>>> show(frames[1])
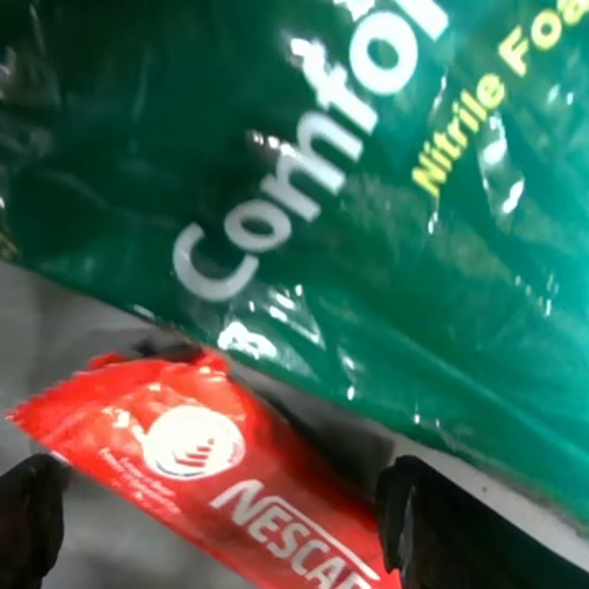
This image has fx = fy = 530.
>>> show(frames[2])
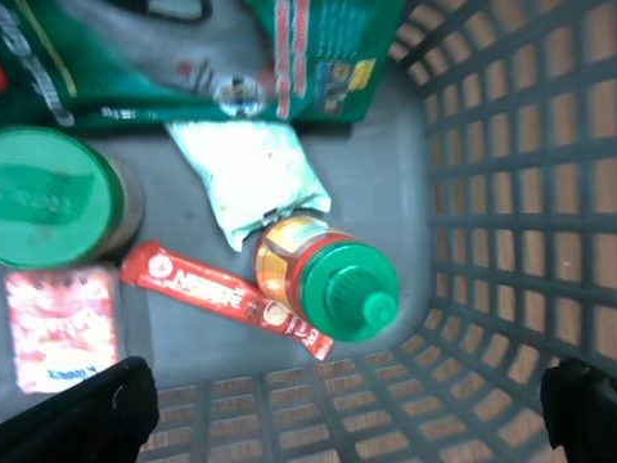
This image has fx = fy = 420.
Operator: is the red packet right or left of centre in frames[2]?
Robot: left
